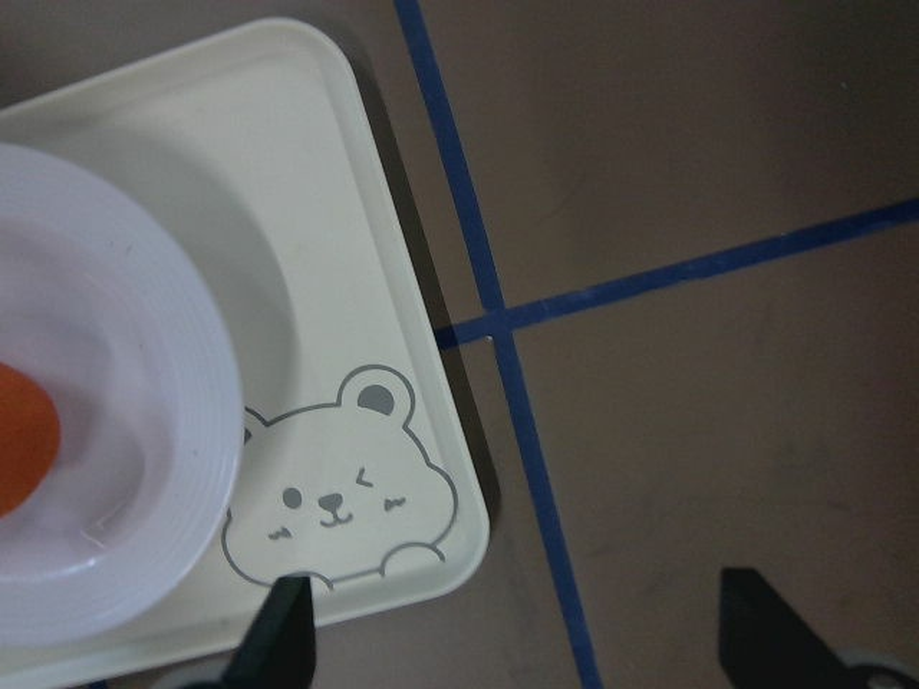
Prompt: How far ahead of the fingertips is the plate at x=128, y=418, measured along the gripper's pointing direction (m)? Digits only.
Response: 0.153

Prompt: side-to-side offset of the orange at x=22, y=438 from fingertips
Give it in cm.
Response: left by 20.3

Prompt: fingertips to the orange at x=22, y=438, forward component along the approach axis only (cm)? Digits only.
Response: 12.9

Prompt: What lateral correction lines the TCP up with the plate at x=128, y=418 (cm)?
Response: left by 16.8

